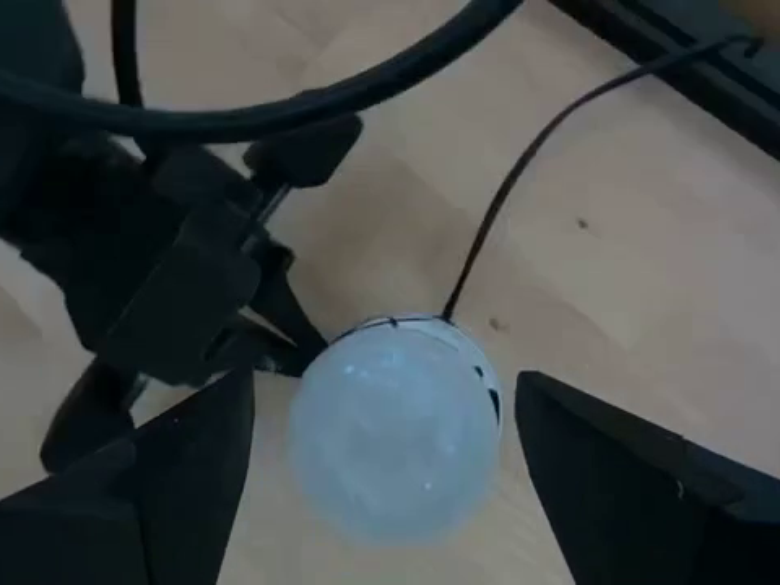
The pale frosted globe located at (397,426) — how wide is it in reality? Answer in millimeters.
My estimate is 59mm.
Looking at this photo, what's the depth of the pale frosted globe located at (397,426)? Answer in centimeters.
That's 14.1cm.
